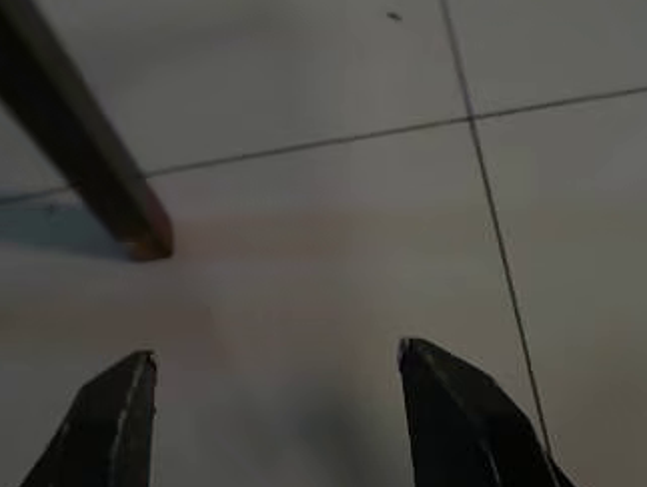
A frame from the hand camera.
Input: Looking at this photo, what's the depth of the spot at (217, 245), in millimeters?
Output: 814 millimeters
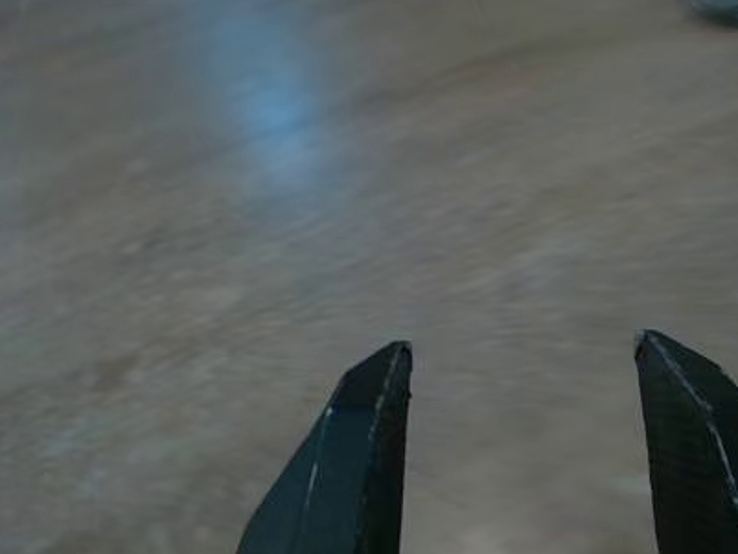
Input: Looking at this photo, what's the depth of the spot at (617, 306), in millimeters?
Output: 200 millimeters
